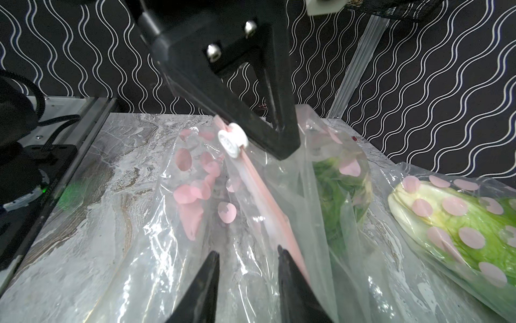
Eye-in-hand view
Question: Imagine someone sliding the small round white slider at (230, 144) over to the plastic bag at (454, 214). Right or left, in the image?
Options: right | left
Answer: right

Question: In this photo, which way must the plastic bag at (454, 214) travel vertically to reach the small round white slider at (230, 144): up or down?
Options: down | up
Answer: up

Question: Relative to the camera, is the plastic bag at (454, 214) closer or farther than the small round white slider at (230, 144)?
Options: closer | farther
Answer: farther

